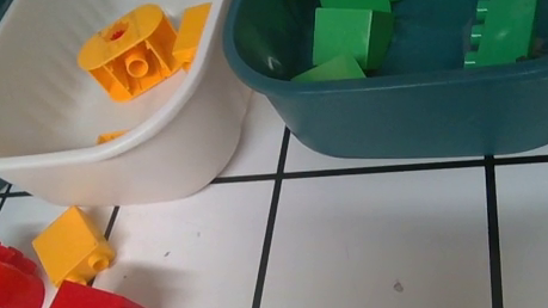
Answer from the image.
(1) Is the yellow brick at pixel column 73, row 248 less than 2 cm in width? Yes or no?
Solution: No.
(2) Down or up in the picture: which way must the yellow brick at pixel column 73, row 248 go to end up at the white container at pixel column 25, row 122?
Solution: Up.
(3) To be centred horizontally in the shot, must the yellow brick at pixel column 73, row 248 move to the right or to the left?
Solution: Right.
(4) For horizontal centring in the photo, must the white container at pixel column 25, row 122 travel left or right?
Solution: Right.
